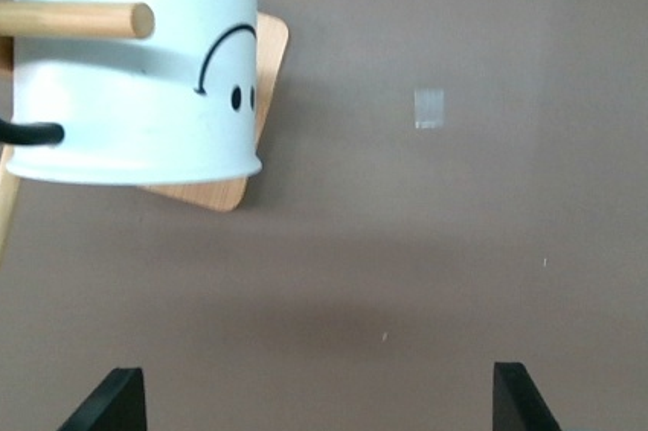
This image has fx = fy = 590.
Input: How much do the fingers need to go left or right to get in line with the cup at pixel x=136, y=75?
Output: Left 6.4 cm.
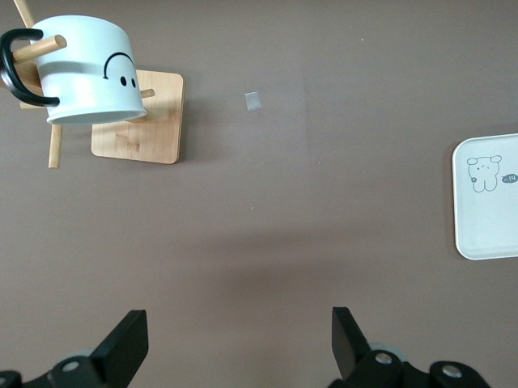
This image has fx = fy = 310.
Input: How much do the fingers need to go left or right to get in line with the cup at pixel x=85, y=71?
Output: Left 15.1 cm.
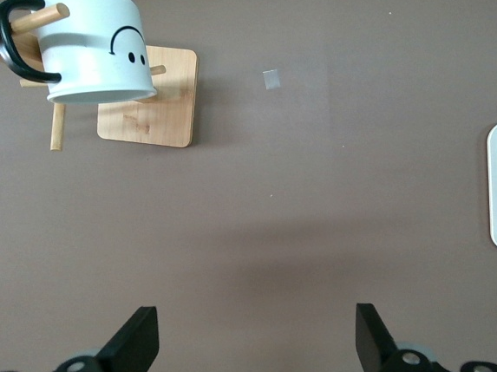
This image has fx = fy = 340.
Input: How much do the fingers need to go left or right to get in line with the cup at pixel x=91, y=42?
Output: Left 14.9 cm.
